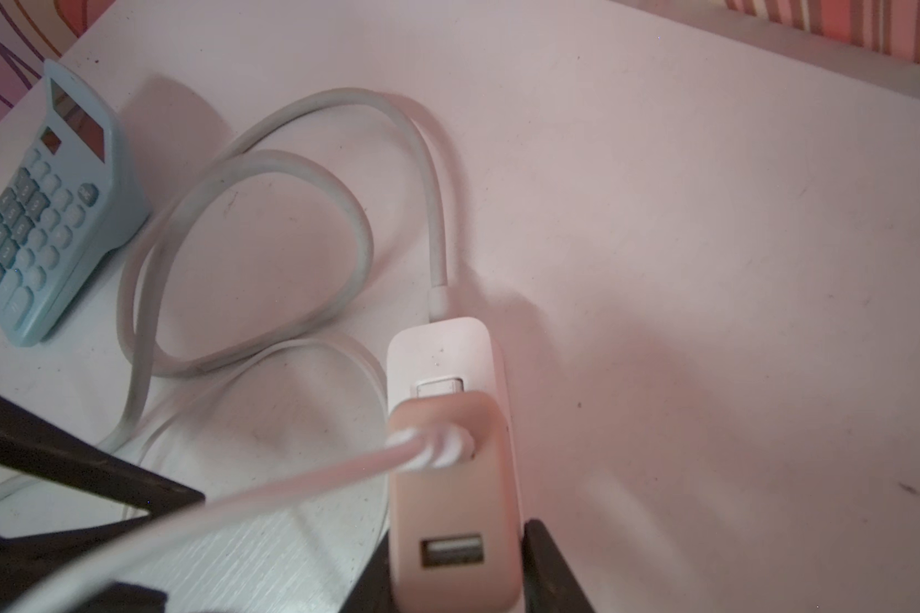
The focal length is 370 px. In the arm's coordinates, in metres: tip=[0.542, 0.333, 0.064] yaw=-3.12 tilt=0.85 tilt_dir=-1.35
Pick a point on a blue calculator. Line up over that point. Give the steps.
Blue calculator: pixel (69, 210)
Where the gripper would land: (471, 541)
Error right in the picture ≈ -0.258 m
Error up in the picture ≈ 0.155 m
Picture right, in the arm's axes = (cos(yaw), sin(yaw)) = (cos(-3.12), sin(-3.12)) = (-1.000, -0.022)
Picture up, in the arm's axes = (-sin(yaw), cos(yaw)) = (0.022, -1.000)
Move = error right × picture right + error up × picture up = -0.258 × (-1.000, -0.022) + 0.155 × (0.022, -1.000) = (0.261, -0.149) m
New position = tip + move = (0.542, 0.333) + (0.261, -0.149) = (0.803, 0.184) m
Distance to move = √(0.261² + (-0.149)²) = 0.301 m
Lined up already (within 0.02 m)? 0.301 ≥ 0.02, so no
